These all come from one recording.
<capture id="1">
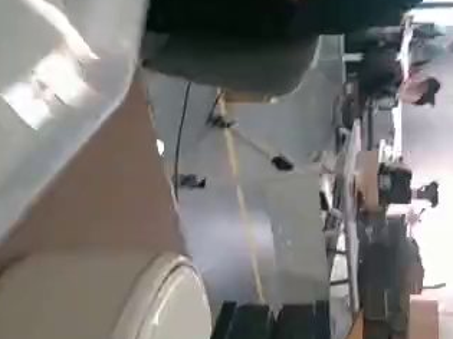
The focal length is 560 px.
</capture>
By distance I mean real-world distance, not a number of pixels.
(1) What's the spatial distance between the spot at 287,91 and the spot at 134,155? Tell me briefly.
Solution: Close to 37.3 cm.
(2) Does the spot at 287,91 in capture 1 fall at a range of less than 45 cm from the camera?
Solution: No.
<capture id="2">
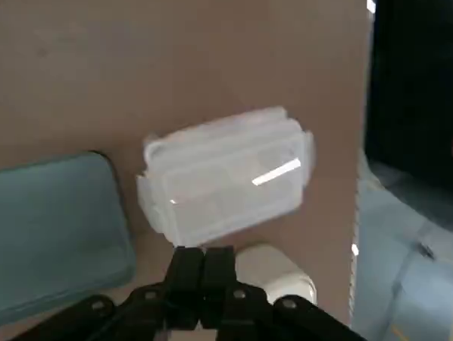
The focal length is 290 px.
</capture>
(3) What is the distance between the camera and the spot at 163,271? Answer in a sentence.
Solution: The spot at 163,271 sits about 55.8 cm away.
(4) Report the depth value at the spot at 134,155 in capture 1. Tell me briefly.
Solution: Somewhere near 62.0 cm.
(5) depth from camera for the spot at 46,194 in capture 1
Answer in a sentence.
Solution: It's 48.7 cm away.
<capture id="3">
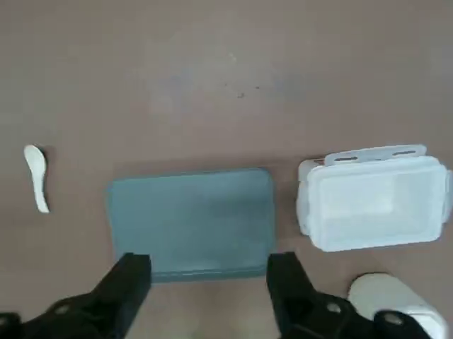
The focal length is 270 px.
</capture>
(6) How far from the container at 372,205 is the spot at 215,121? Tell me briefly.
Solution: Just about 37.6 cm.
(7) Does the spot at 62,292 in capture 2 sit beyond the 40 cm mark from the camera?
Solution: Yes.
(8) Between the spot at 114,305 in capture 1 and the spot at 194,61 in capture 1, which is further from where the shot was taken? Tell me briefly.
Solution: Farther: the spot at 194,61 in capture 1
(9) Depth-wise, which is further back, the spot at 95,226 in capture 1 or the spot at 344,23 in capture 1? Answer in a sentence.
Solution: The spot at 344,23 in capture 1 is deeper.
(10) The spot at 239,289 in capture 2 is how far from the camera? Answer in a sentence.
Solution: It's about 10.7 cm away.
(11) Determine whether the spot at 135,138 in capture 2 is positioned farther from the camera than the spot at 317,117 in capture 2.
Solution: No.
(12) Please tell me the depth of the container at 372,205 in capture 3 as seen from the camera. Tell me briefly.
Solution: Somewhere near 58.0 cm.
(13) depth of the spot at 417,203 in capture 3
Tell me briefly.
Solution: About 51.0 cm.
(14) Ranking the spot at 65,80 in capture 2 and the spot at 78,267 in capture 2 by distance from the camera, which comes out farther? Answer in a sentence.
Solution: I think the spot at 78,267 in capture 2.
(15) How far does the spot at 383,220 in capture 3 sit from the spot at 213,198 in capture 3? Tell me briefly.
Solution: ~35.3 cm
